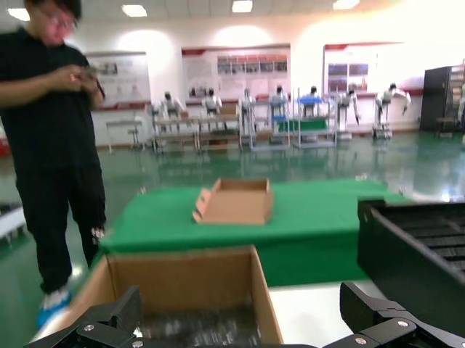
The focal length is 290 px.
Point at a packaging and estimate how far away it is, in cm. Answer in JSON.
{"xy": [235, 202], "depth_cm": 113.8}
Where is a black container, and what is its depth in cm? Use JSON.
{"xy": [412, 243], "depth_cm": 46.8}
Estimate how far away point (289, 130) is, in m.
6.53
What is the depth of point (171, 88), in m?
6.92
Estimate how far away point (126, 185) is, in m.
4.36
